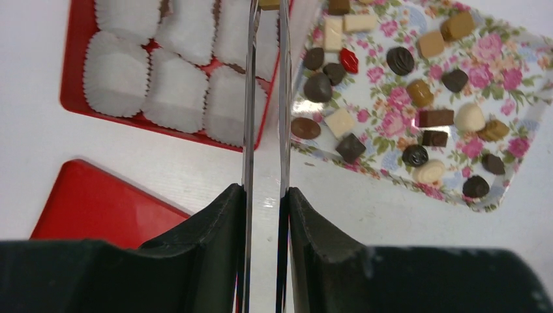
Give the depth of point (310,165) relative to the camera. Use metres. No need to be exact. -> 0.35 m.
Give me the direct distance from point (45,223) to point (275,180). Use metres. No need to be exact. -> 0.30 m.
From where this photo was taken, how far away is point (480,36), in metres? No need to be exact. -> 0.32 m.
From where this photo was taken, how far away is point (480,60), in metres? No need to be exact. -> 0.33 m.
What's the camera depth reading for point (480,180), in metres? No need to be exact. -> 0.34 m.
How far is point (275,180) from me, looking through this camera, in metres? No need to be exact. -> 0.35 m.
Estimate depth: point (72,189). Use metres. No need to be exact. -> 0.35 m.
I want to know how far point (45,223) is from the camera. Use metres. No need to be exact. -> 0.35 m.
